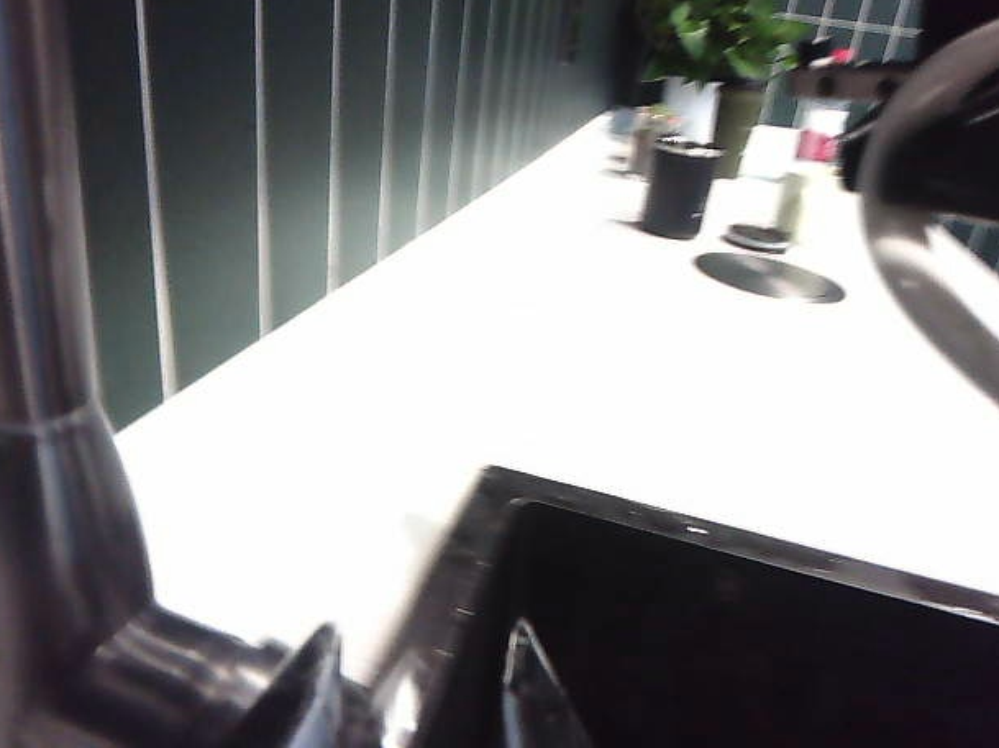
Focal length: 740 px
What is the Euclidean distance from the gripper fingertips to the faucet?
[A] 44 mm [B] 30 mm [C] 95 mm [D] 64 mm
C
